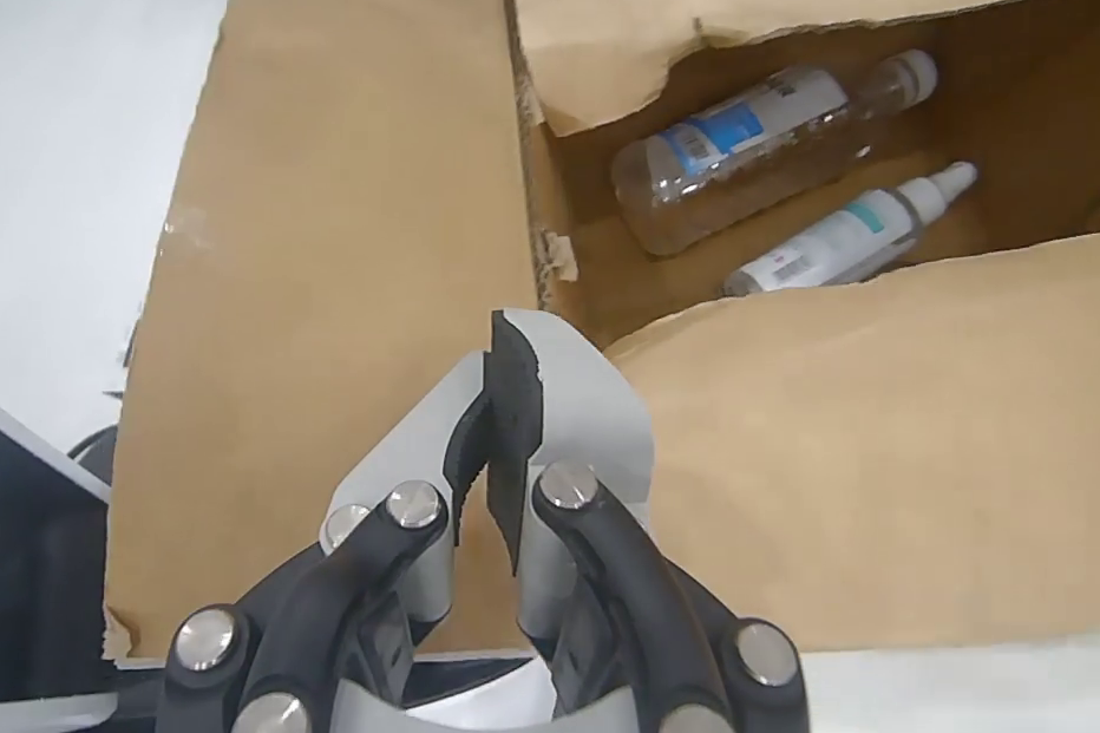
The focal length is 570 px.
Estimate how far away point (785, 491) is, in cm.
14.2
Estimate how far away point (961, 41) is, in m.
0.284
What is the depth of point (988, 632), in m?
0.112
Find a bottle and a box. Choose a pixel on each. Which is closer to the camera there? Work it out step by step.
Bottle: at (794, 131), depth ≈ 28.5 cm
Box: at (411, 118), depth ≈ 20.6 cm
Depths: 20.6 < 28.5
Closer to the camera: box
